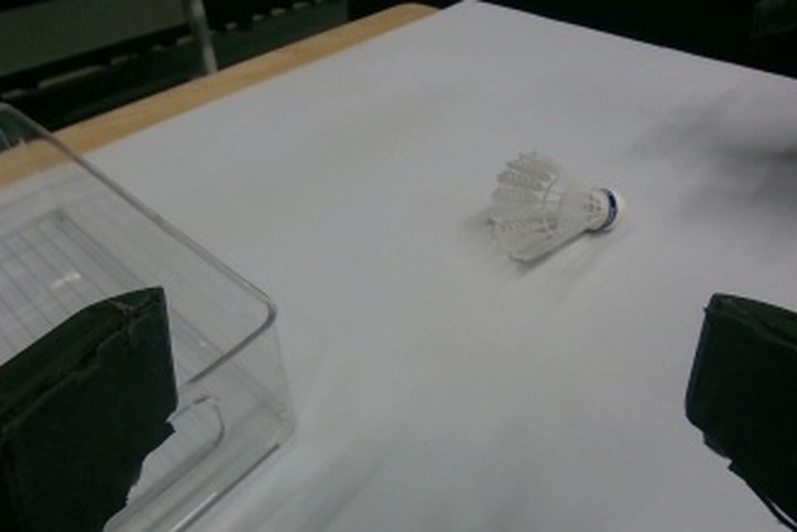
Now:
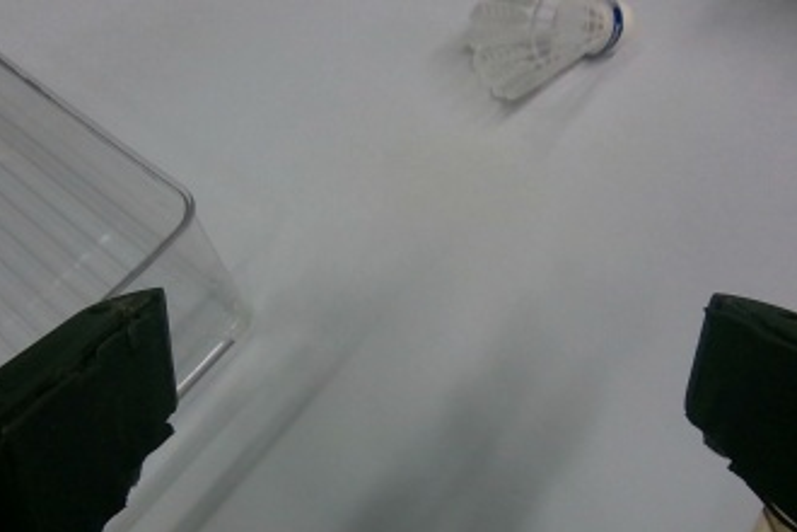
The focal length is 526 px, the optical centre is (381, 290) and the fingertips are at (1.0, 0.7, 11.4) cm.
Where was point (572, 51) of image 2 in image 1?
[576, 226]
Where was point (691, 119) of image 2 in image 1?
[683, 283]
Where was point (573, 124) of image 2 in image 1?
[580, 283]
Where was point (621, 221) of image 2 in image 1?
[626, 364]
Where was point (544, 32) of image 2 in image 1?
[553, 211]
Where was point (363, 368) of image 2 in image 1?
[394, 478]
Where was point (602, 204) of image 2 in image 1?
[608, 349]
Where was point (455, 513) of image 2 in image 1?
out of view
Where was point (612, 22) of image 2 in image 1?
[608, 206]
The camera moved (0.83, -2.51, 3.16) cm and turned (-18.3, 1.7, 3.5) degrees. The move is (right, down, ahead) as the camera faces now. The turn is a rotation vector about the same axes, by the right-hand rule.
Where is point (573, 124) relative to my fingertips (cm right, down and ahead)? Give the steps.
Match in image 1: (580, 283)
Lens distortion: small
Without the rotation = (580, 283) rotated by (18.3, -1.7, -3.5) degrees = (568, 97)
Parallax in y = 97 - 124 = -27 px
Pixels from centre = 97 - 290 = -193 px
Depth = (focal length · move down - pixels from centre · move ahead) / parallax = (526 · (-2.51) - (-193) · 3.16) / (-27) = (-1320.26 - (-609.88)) / (-27) = -710.38 / (-27) = 26.3 cm
Right of the camera = (x - centre x) · depth / focal length = (573 - 381) · 26.3 / 526 = 9.6 cm
Down from the camera = (y - centre y) · depth / focal length = (124 - 290) · 26.3 / 526 = -8.3 cm
Offset = (right, down, depth) - fingertips = (9.6, -8.3, 26.3) - (1.0, 0.7, 11.4) = (8.6, -9.0, 14.9) cm
Would closing now pinch that exact spot? no
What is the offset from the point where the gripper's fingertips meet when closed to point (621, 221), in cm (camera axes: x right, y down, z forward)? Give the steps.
Match in image 1: (626, 364)
Lens distortion: small
Without the rotation = (626, 364) rotated by (18.3, -1.7, -3.5) degrees = (609, 180)
Parallax in y = 180 - 221 = -41 px
Pixels from centre = 180 - 290 = -110 px
Depth = (focal length · move down - pixels from centre · move ahead) / parallax = (526 · (-2.51) - (-110) · 3.16) / (-41) = (-1320.26 - (-347.6)) / (-41) = -972.66 / (-41) = 23.7 cm
Right of the camera = (x - centre x) · depth / focal length = (621 - 381) · 23.7 / 526 = 10.8 cm
Down from the camera = (y - centre y) · depth / focal length = (221 - 290) · 23.7 / 526 = -3.1 cm
Offset = (right, down, depth) - fingertips = (10.8, -3.1, 23.7) - (1.0, 0.7, 11.4) = (9.8, -3.8, 12.3) cm
Would closing now pinch that exact spot? no
